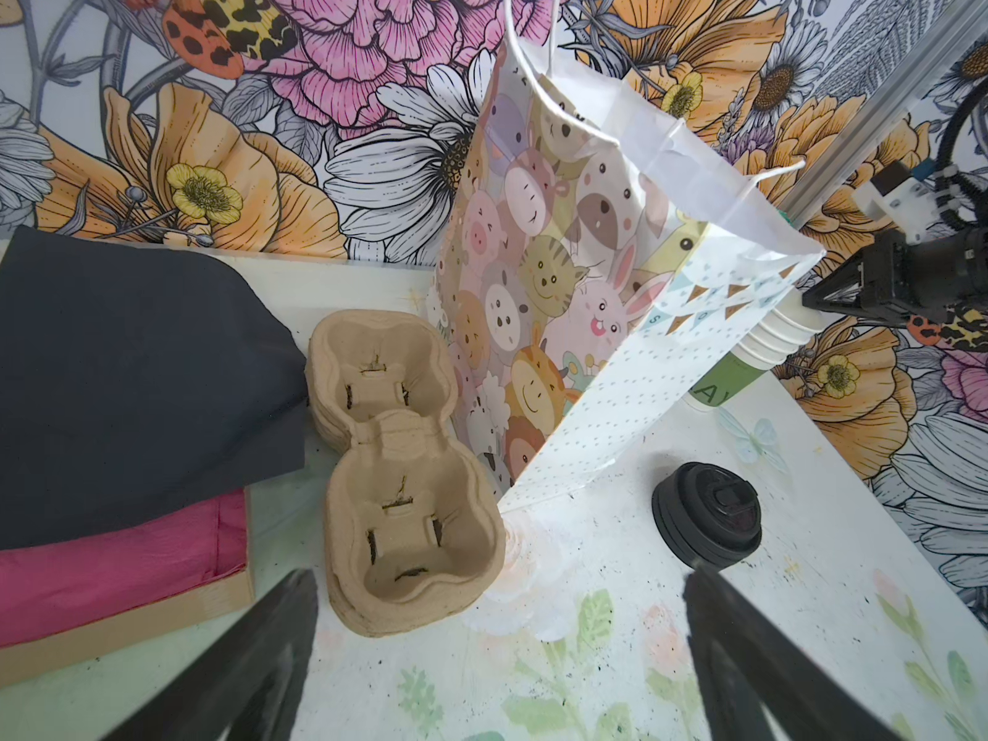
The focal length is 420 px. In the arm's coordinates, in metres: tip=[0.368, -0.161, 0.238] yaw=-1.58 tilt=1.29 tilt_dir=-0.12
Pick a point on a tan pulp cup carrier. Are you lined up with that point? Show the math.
Tan pulp cup carrier: at (414, 523)
Spot straight below the gripper: (365, 733)
Offset right in the image: about 0.006 m
Offset up in the image: about 0.104 m
Image right, in the arm's axes = (cos(yaw), sin(yaw)) = (cos(-1.58), sin(-1.58)) = (-0.009, -1.000)
Image up, in the arm's axes = (-sin(yaw), cos(yaw)) = (1.000, -0.009)
Move = offset right * image right + offset up * image up = 0.006 * (-0.009, -1.000) + 0.104 * (1.000, -0.009) = (0.104, -0.007) m
Goal = tip + move = (0.368, -0.161) + (0.104, -0.007) = (0.472, -0.168) m
Distance to move = sqrt(0.104^2 + (-0.007)^2) = 0.104 m
Lined up (within 0.02 m)? 0.104 >= 0.02, so no
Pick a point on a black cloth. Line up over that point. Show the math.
Black cloth: at (121, 402)
Spot straight below the gripper: (365, 733)
Offset right in the image: about -0.186 m
Offset up in the image: about 0.137 m
Image right, in the arm's axes = (cos(yaw), sin(yaw)) = (cos(-1.58), sin(-1.58)) = (-0.009, -1.000)
Image up, in the arm's axes = (-sin(yaw), cos(yaw)) = (1.000, -0.009)
Move = offset right * image right + offset up * image up = -0.186 * (-0.009, -1.000) + 0.137 * (1.000, -0.009) = (0.139, 0.185) m
Goal = tip + move = (0.368, -0.161) + (0.139, 0.185) = (0.507, 0.024) m
Distance to move = sqrt(0.139^2 + 0.185^2) = 0.231 m
Lined up already (within 0.02 m)? 0.231 >= 0.02, so no
